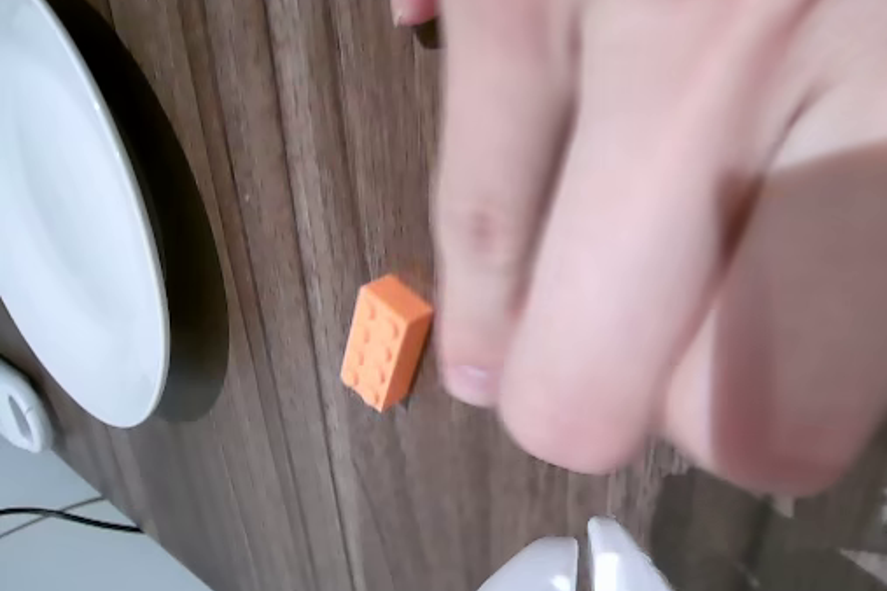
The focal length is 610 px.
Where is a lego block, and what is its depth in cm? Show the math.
Pixel: (387, 343)
Edge pixels: (371, 404), (402, 280)
Apparent size = sqrt((402 - 371)^2 + (404 - 280)^2) = 128 px
Real size ≈ 3.5 cm
Depth = focal length * real size / apparent size = 610 * 3.5 / 128 = 16.7 cm
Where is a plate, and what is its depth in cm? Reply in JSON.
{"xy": [70, 229], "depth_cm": 27.0}
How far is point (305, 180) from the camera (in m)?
0.170
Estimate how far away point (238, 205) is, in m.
0.195
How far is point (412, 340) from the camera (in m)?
0.158
